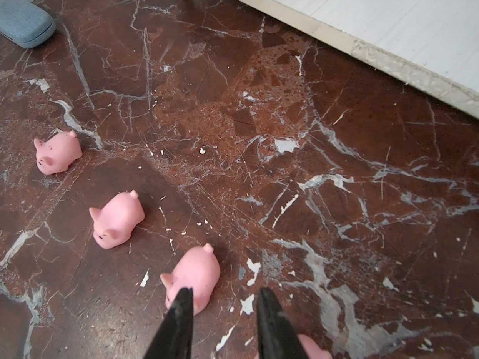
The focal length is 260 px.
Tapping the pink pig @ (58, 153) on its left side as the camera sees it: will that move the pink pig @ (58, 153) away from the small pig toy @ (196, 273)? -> No.
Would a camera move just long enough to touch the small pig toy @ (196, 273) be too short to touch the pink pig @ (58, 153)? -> Yes.
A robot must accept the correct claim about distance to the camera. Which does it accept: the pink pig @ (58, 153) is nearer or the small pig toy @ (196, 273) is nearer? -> The small pig toy is nearer.
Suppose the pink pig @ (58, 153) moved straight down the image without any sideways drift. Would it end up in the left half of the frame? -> Yes.
